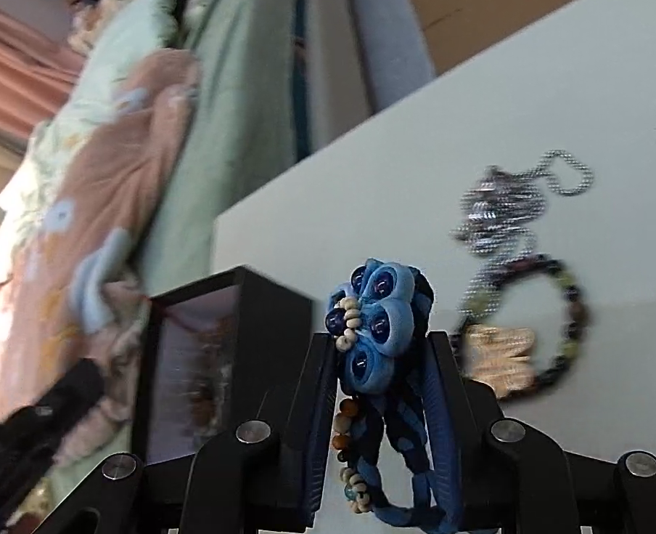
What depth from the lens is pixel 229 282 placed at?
24.5cm

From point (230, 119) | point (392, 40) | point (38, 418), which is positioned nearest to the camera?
point (38, 418)

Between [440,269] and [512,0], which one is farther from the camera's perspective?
[512,0]

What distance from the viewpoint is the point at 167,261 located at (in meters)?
0.435

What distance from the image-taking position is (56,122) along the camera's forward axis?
1056 millimetres

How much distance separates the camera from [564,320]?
6.54 inches

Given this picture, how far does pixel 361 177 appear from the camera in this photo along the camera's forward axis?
11.07 inches

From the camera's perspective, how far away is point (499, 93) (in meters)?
0.227

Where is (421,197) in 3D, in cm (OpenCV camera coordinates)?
(5.2, -3.8, 24.2)

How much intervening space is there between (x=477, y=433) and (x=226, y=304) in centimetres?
21.7

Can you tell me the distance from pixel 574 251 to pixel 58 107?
2243 mm

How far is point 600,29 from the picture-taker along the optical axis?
189mm

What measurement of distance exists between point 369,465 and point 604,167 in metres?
0.163

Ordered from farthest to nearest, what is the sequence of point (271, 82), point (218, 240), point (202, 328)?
point (271, 82) → point (218, 240) → point (202, 328)

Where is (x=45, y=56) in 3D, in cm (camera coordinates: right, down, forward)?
(-128.4, -88.4, 153.0)

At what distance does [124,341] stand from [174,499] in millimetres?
378

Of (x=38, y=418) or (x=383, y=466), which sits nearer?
(x=38, y=418)

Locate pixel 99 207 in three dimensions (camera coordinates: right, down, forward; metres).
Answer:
(-0.295, -0.070, 0.517)

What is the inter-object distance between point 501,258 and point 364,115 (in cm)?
68.6

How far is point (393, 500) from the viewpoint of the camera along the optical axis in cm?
18.9

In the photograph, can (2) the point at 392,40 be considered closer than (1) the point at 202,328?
No

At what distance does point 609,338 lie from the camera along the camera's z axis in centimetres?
15.0
